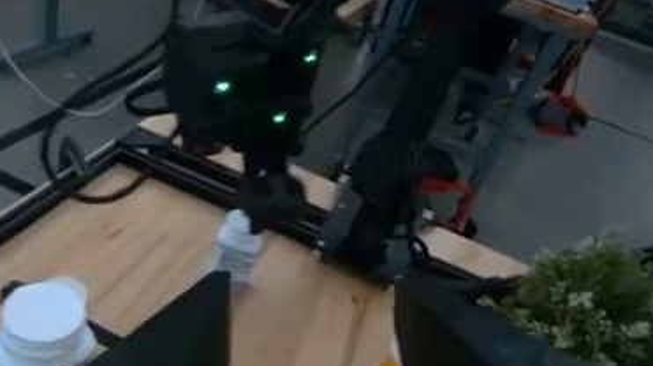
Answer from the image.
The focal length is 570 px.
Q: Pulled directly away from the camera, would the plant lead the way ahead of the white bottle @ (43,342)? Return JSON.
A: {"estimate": "yes"}
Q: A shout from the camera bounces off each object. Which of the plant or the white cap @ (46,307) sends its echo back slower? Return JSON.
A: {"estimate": "the plant"}
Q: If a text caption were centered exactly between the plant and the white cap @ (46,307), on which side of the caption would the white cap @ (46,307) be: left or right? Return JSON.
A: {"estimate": "left"}
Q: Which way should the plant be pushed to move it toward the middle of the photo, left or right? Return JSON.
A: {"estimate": "left"}
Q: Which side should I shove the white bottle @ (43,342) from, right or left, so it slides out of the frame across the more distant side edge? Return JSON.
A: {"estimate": "left"}
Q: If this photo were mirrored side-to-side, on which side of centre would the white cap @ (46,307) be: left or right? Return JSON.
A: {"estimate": "right"}
